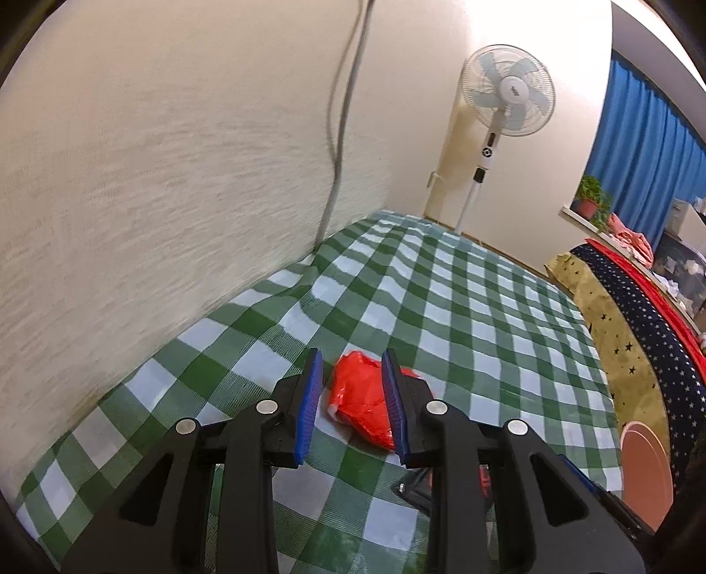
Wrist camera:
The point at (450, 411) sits 73 mm from the camera.
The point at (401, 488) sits 136 mm from the camera.
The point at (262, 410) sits 75 mm from the camera.
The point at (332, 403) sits 158 mm from the camera.
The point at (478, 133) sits 1157 mm from the camera.
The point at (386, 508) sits 122 mm from the camera.
